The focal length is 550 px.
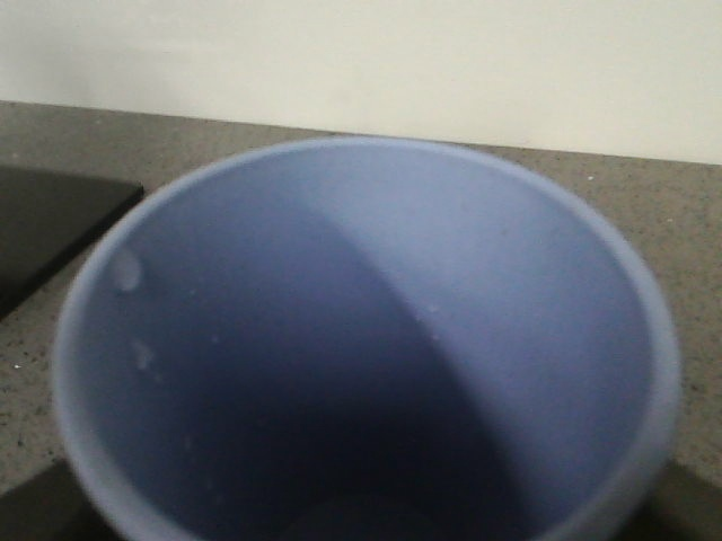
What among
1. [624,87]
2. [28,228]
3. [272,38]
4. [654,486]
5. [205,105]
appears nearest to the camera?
[654,486]

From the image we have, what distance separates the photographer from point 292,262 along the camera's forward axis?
107mm

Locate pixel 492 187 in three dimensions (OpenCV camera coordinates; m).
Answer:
(0.022, -0.013, 0.097)

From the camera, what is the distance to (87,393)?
6.7cm

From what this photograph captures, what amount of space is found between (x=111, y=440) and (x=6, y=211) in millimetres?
300

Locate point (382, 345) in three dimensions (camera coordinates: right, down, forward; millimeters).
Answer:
(4, 19, 122)

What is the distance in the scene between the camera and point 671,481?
68 mm

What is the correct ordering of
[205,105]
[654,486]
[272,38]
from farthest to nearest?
[205,105]
[272,38]
[654,486]

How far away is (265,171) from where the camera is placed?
9.8 cm

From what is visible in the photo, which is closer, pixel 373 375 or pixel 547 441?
pixel 547 441

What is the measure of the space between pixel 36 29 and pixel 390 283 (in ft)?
1.434

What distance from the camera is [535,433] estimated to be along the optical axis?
100 millimetres

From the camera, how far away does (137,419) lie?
7.9cm

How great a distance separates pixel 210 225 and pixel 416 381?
59 millimetres

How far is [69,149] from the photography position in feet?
1.275

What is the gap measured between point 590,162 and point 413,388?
0.262m

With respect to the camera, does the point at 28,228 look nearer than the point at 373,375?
No

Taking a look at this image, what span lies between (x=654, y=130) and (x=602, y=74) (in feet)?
0.157

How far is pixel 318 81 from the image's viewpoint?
0.384m

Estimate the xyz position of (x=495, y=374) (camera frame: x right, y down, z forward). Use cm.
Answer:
(2.6, 2.3, 10.9)

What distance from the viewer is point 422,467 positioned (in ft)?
0.440

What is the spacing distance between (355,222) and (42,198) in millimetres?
283

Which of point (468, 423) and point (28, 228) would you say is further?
point (28, 228)
